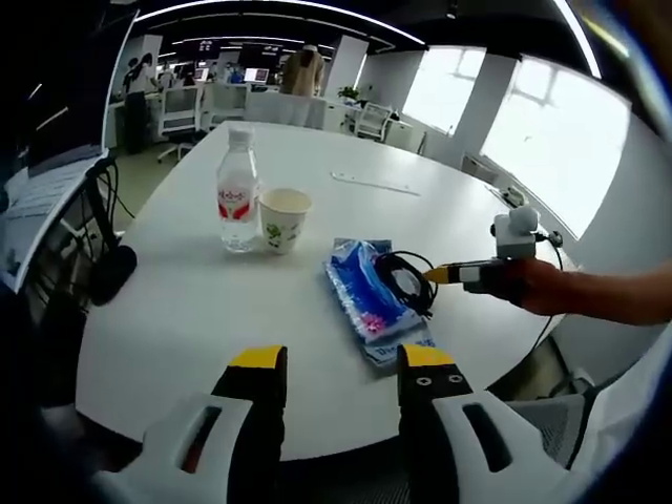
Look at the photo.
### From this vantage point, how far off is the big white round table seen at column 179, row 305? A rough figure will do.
8 in

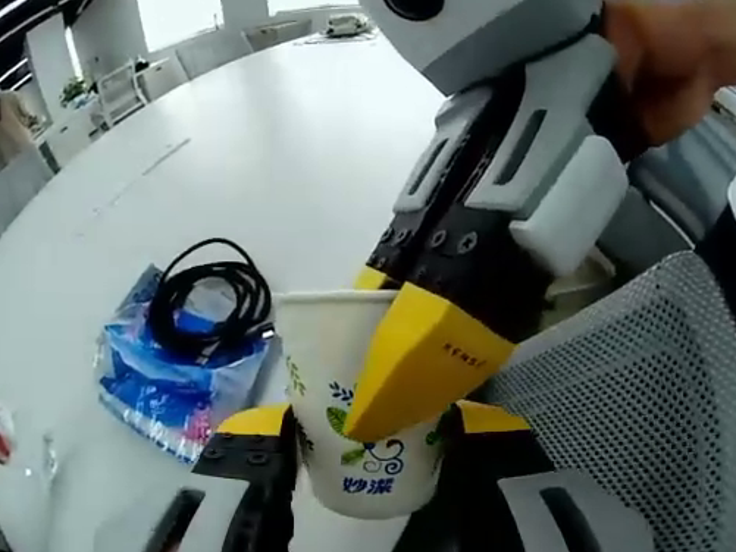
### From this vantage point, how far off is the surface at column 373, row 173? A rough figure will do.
14 in

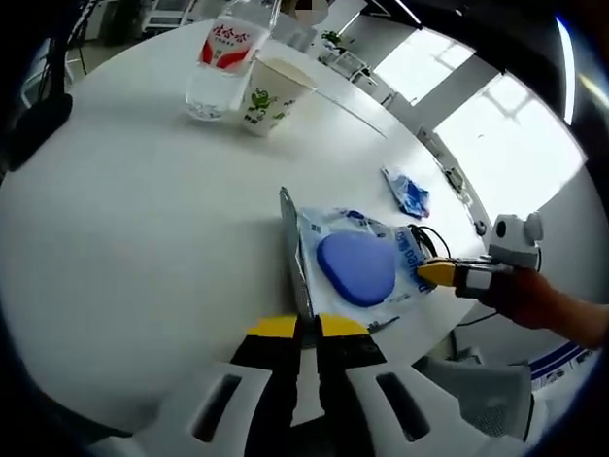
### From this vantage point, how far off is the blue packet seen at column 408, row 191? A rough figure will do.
15 in

